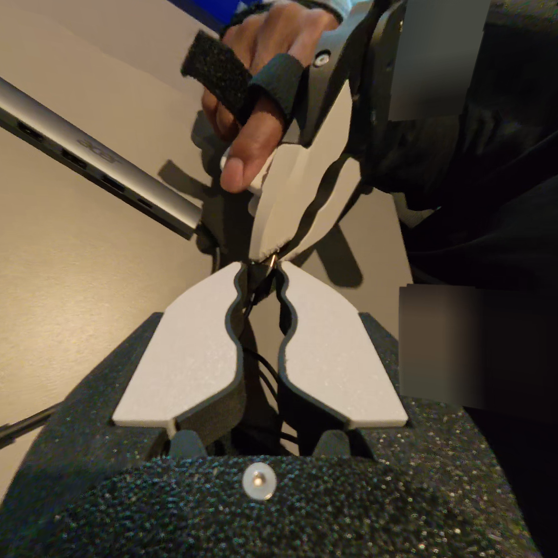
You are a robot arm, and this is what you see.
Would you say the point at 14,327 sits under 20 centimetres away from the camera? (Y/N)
Y.
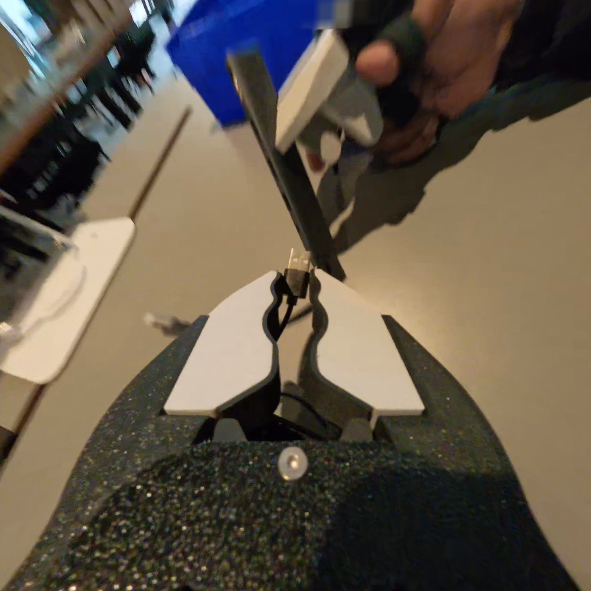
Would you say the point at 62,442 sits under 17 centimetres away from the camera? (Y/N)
N.
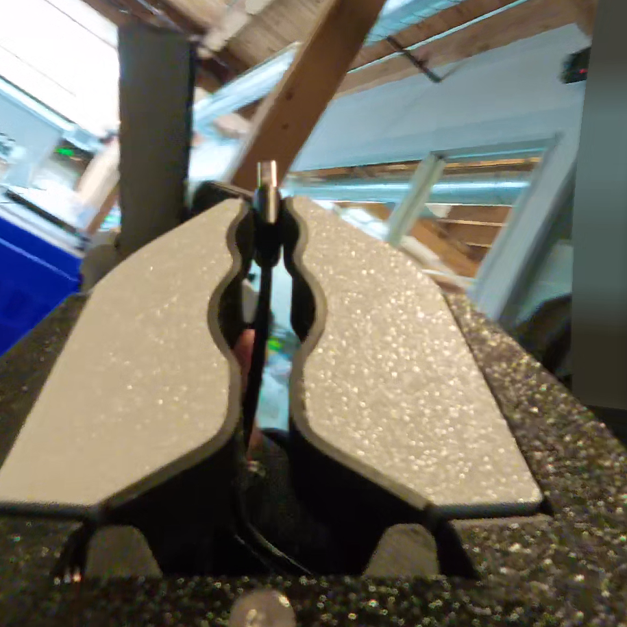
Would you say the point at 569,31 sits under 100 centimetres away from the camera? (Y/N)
N.
